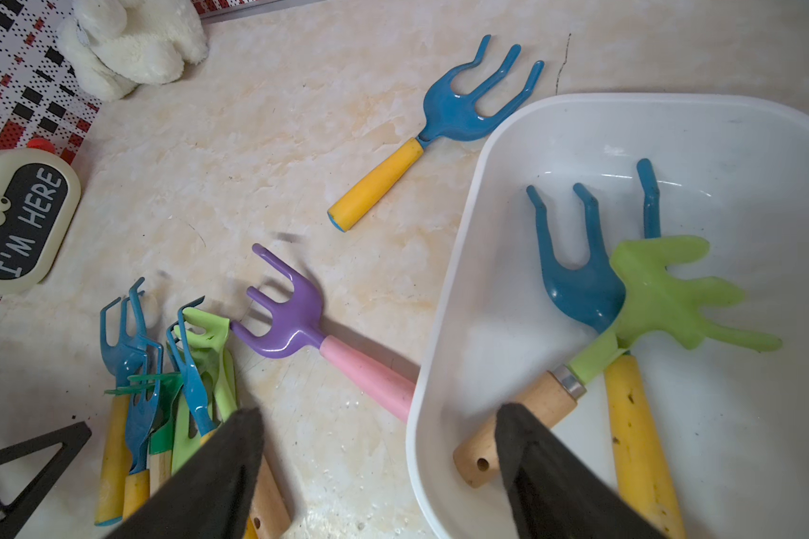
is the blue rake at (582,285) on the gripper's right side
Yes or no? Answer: Yes
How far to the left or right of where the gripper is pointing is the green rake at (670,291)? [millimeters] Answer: 161 mm to the right
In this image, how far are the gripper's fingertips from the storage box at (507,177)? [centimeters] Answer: Around 19.8 cm
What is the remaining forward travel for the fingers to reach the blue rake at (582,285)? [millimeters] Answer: Around 112 mm
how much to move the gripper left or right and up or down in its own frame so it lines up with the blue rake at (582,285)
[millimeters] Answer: 132 mm to the right / 22 mm down
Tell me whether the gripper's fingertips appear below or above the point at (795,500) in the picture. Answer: Above
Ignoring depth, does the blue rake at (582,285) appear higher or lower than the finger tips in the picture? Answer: Higher
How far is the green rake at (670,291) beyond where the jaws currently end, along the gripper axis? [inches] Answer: Around 3.3 in
